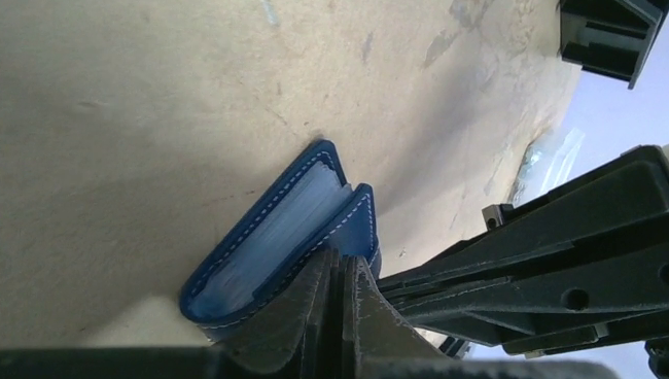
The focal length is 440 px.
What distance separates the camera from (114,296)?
117mm

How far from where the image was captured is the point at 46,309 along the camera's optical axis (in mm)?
103

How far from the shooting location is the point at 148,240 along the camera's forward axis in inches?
4.67

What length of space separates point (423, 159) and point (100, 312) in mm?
187

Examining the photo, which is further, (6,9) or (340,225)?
(340,225)

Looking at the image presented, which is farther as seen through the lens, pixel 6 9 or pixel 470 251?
pixel 470 251

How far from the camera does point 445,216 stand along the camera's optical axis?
1.126 ft

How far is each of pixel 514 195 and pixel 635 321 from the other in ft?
1.290

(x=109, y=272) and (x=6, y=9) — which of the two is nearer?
(x=6, y=9)

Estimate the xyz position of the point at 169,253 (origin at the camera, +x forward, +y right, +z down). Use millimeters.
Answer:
(126, -46, 18)

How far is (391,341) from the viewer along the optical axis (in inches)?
3.00

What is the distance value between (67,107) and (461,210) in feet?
1.089

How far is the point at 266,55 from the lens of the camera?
4.94 inches

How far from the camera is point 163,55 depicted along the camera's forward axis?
10.1 centimetres

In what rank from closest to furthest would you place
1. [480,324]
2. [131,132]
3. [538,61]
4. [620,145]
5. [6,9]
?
[6,9] → [131,132] → [480,324] → [538,61] → [620,145]

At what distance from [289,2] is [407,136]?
114 millimetres

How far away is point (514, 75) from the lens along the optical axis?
34.6cm

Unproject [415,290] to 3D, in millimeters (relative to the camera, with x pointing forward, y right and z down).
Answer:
(177, 33, 41)

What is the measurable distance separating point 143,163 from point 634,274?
162 mm

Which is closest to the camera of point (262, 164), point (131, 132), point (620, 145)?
point (131, 132)

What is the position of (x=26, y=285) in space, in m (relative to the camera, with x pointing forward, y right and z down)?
(0.098, -0.065, 0.020)

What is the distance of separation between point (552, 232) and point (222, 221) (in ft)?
0.402

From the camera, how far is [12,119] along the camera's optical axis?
0.272 ft
